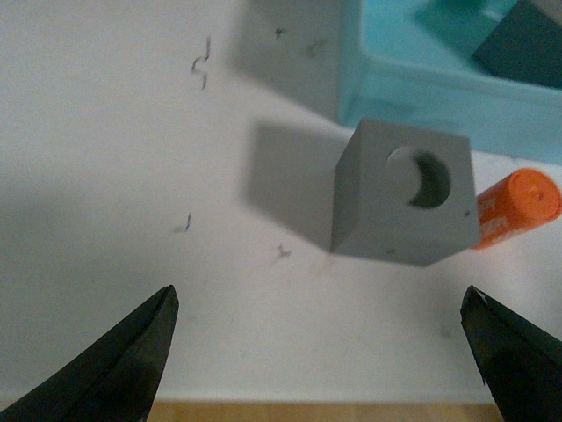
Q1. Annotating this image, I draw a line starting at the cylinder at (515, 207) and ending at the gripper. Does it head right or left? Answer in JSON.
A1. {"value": "left"}

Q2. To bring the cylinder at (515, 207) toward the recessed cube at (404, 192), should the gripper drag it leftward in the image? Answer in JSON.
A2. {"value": "yes"}

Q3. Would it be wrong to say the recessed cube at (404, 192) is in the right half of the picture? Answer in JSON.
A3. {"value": "no"}

